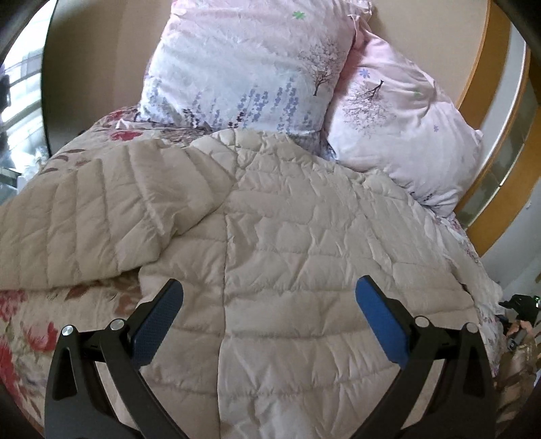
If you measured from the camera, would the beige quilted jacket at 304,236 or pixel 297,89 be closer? beige quilted jacket at 304,236
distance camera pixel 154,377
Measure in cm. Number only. 9.0
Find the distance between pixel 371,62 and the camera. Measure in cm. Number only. 30.1
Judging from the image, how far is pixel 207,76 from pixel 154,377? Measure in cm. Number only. 41.2
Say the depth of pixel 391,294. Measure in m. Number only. 0.192
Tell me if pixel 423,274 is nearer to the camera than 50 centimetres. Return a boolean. True
